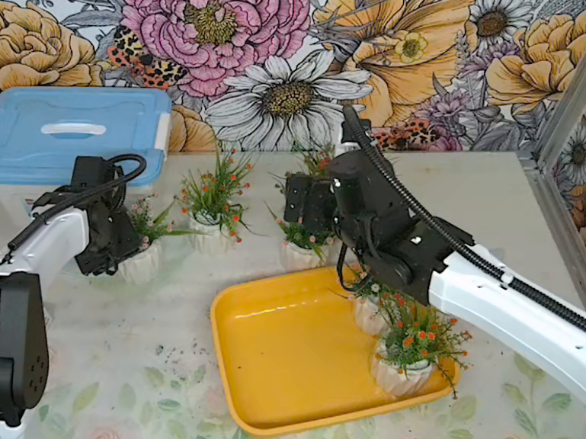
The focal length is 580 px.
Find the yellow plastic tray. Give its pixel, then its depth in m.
(293, 354), 0.947 m
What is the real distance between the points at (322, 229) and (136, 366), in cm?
40.8
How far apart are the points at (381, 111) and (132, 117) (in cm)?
50.7
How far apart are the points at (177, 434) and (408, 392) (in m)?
0.36
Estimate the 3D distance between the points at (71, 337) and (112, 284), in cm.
11.4
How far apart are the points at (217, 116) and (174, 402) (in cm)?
58.5
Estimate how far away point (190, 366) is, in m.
0.94
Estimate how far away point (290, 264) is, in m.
1.02
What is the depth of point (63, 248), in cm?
65.0
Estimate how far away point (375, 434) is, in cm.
86.9
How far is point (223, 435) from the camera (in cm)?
86.7
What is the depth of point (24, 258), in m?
0.57
